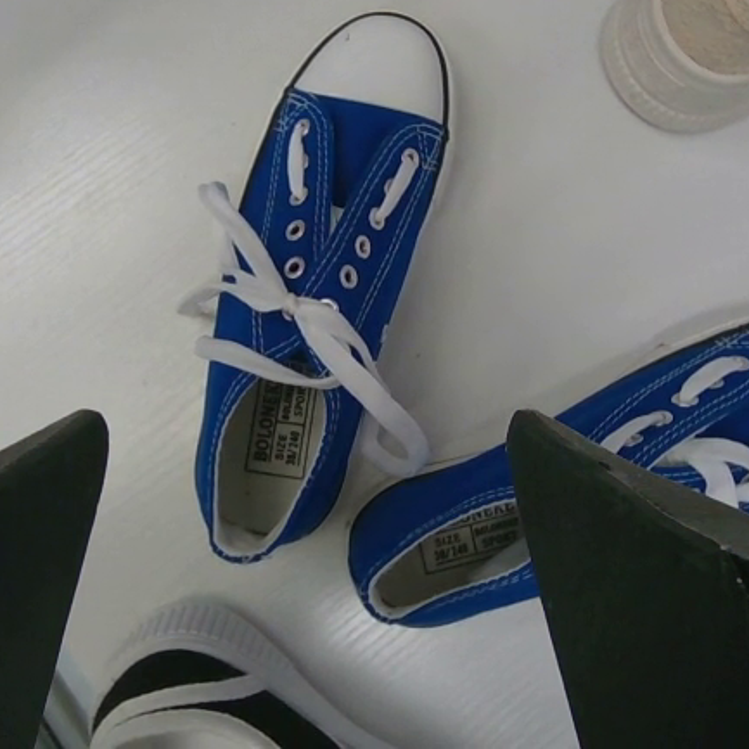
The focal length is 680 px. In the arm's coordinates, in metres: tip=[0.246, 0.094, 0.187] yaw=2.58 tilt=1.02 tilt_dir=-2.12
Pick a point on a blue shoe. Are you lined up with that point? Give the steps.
Blue shoe: pixel (324, 230)
Going straight down, the gripper lands at: (314, 435)
Gap right in the image: about 0.002 m
Gap up in the image: about 0.083 m
Image right, in the arm's axes = (cos(yaw), sin(yaw)) = (cos(2.58), sin(2.58)) = (-0.846, 0.533)
Image up, in the arm's axes = (-sin(yaw), cos(yaw)) = (-0.533, -0.846)
Move = gap right * image right + gap up * image up = 0.002 * (-0.846, 0.533) + 0.083 * (-0.533, -0.846) = (-0.046, -0.069) m
Goal = tip + move = (0.246, 0.094) + (-0.046, -0.069) = (0.200, 0.025) m
Distance to move = sqrt((-0.046)^2 + (-0.069)^2) = 0.083 m
Lined up (within 0.02 m)? 0.083 >= 0.02, so no
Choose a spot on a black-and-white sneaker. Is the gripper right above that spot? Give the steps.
Black-and-white sneaker: pixel (201, 680)
Going straight down, the gripper lands at: (314, 435)
Gap right in the image: about -0.044 m
Gap up in the image: about -0.094 m
Image right, in the arm's axes = (cos(yaw), sin(yaw)) = (cos(2.58), sin(2.58)) = (-0.846, 0.533)
Image up, in the arm's axes = (-sin(yaw), cos(yaw)) = (-0.533, -0.846)
Move = gap right * image right + gap up * image up = -0.044 * (-0.846, 0.533) + (-0.094) * (-0.533, -0.846) = (0.087, 0.056) m
Goal = tip + move = (0.246, 0.094) + (0.087, 0.056) = (0.333, 0.150) m
Distance to move = sqrt(0.087^2 + 0.056^2) = 0.103 m
Lined up (within 0.02 m)? 0.103 >= 0.02, so no
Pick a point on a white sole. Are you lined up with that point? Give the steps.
White sole: pixel (658, 82)
Going straight down, the gripper lands at: (314, 435)
Gap right in the image: about 0.155 m
Gap up in the image: about 0.161 m
Image right, in the arm's axes = (cos(yaw), sin(yaw)) = (cos(2.58), sin(2.58)) = (-0.846, 0.533)
Image up, in the arm's axes = (-sin(yaw), cos(yaw)) = (-0.533, -0.846)
Move = gap right * image right + gap up * image up = 0.155 * (-0.846, 0.533) + 0.161 * (-0.533, -0.846) = (-0.217, -0.054) m
Goal = tip + move = (0.246, 0.094) + (-0.217, -0.054) = (0.029, 0.040) m
Distance to move = sqrt((-0.217)^2 + (-0.054)^2) = 0.224 m
Lined up (within 0.02 m)? 0.224 >= 0.02, so no
